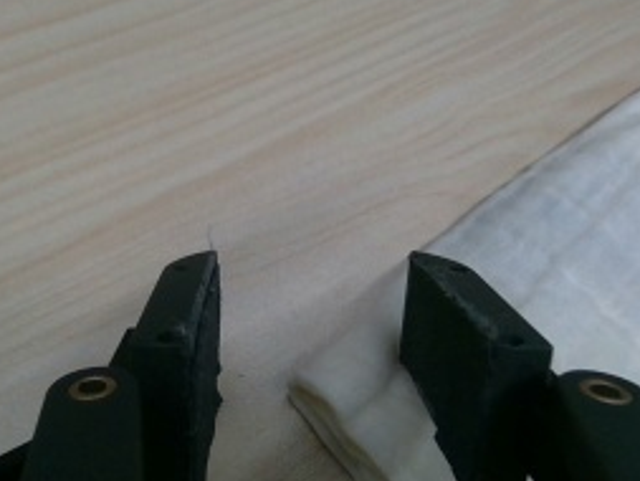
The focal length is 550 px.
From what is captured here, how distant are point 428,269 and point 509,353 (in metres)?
0.024

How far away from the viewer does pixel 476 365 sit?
0.076m

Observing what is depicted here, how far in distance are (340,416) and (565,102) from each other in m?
0.114

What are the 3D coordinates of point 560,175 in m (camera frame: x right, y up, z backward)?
(0.062, 0.017, -0.151)

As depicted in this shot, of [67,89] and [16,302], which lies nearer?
[16,302]

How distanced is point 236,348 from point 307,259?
0.090 ft

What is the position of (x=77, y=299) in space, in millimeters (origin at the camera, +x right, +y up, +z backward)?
(-55, -13, -119)

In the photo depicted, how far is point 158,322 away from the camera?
0.244 feet

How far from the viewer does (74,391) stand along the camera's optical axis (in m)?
0.065

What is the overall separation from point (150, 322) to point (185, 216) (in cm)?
6.2

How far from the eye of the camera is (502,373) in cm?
7.3

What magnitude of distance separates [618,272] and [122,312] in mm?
116

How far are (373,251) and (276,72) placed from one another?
6.5 centimetres

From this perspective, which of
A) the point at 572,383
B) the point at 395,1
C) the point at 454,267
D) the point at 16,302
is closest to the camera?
the point at 572,383

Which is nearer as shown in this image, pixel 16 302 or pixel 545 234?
pixel 16 302

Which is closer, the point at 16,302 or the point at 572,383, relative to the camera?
the point at 572,383

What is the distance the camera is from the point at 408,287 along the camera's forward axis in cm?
9.9

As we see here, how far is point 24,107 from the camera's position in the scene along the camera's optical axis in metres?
0.147

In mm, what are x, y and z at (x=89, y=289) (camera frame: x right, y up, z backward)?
(-53, -11, -120)

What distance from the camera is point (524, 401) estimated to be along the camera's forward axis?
74mm

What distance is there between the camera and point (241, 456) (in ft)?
0.346

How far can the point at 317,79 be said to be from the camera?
0.162 m

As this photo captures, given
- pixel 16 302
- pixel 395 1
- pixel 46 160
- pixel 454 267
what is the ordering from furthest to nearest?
pixel 395 1
pixel 46 160
pixel 16 302
pixel 454 267
